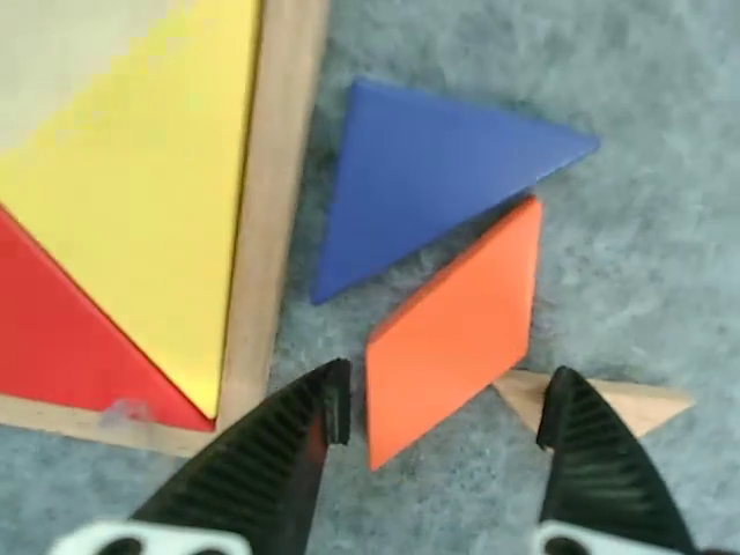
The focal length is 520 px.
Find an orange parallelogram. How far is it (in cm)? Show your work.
Position in the image: (457, 330)
Endpoints: (417, 291), (493, 380)
Size in pixels = √((493 − 417)² + (380 − 291)²) = 117 px
Physical size ≈ 2.6 cm
Depth = focal length × physical size ÷ size in pixels = 520 × 2.6 ÷ 117 = 11.6 cm
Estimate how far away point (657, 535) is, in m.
0.074
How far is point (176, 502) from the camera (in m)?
0.079
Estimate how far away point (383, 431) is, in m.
0.122
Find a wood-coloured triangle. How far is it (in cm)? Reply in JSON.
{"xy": [638, 406], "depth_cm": 12.0}
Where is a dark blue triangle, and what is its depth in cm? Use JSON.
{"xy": [428, 178], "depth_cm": 10.0}
